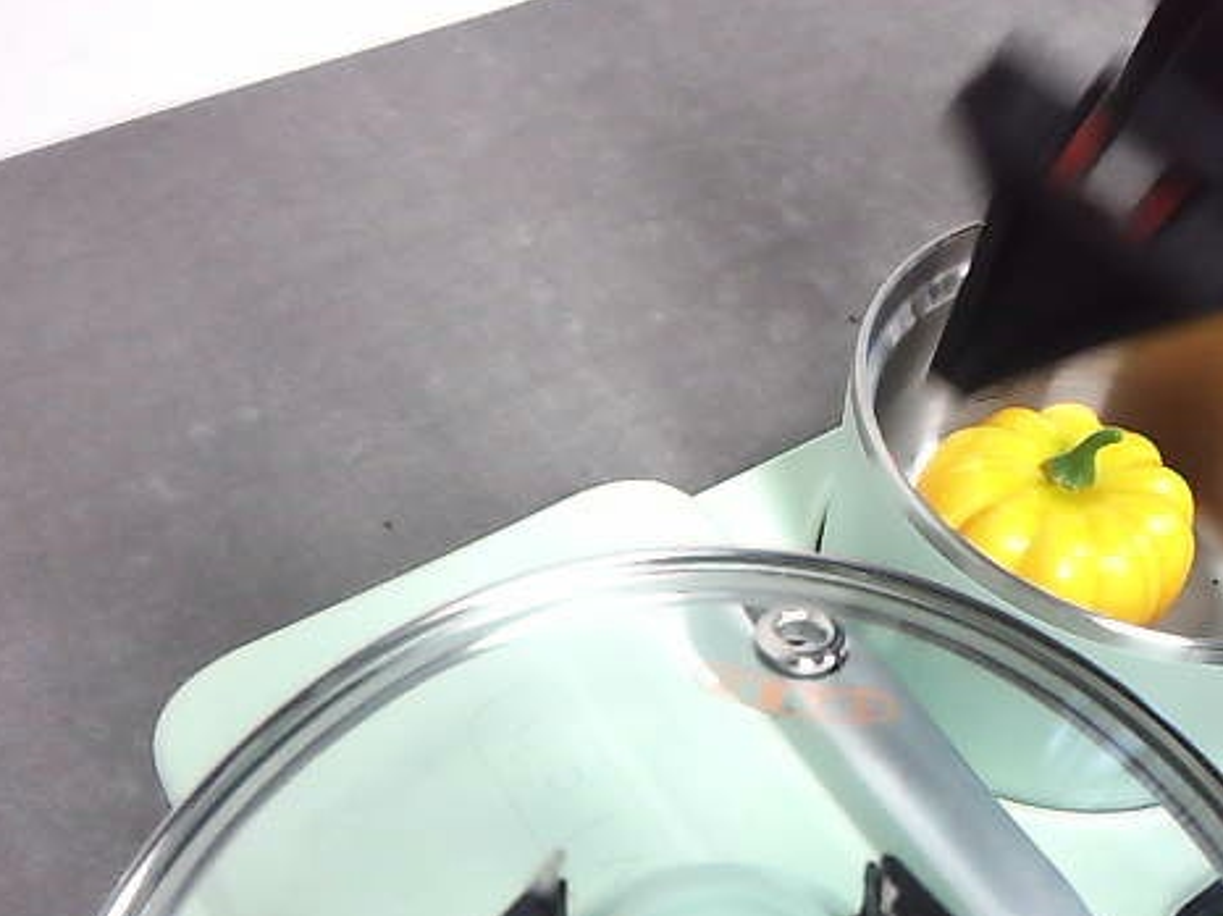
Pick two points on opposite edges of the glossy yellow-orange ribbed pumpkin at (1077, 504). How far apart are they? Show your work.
Actual size ≈ 7.7 cm
Edges: (956, 434), (1190, 569)
Apparent size = sqrt((1190 - 956)^2 + (569 - 434)^2) = 270 px
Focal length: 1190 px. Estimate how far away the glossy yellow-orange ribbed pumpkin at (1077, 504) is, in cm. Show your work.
Depth = focal length * actual size / apparent size = 1190 * 7.7 / 270 = 33.9 cm
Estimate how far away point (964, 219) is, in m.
0.575
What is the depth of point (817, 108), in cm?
61.9
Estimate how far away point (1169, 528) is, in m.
0.340
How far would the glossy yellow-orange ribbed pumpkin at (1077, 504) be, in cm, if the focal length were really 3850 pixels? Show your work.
Depth = focal length * actual size / apparent size = 3850 * 7.7 / 270 = 109.8 cm
